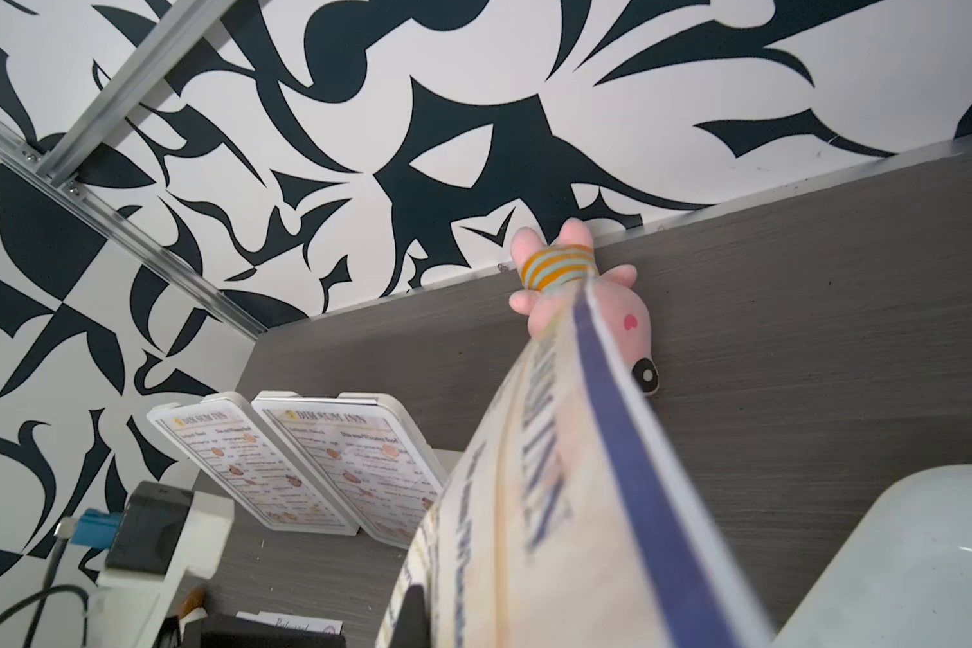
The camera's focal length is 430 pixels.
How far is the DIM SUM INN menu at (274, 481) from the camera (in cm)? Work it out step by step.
Physical span ≈ 20.8 cm
Opposite edges: (192, 405), (329, 532)
Apparent span = √((329 - 192)² + (532 - 405)²) = 187 px
Depth = focal length · physical span / apparent span = 430 · 20.8 / 187 = 47.8 cm
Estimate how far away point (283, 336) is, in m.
0.852
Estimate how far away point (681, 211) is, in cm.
51.4
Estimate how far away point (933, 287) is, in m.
0.333
